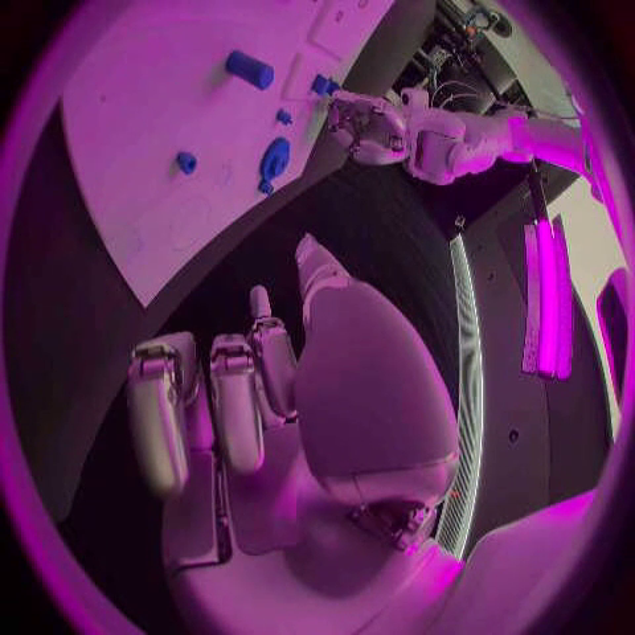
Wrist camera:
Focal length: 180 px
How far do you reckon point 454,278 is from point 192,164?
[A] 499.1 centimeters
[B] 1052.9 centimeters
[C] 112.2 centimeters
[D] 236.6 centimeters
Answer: [D]
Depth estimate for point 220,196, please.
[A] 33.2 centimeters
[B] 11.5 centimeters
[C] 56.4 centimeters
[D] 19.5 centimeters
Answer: [D]
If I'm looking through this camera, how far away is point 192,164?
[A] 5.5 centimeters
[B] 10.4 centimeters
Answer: [B]
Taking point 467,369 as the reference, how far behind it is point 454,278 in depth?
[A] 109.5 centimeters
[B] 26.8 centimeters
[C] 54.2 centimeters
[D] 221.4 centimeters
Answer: [C]
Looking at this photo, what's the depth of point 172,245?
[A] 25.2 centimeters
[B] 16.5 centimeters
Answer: [B]
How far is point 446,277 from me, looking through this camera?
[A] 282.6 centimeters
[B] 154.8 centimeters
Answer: [B]
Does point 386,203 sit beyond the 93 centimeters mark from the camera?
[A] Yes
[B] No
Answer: [A]
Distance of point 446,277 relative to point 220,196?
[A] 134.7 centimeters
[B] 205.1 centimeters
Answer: [B]
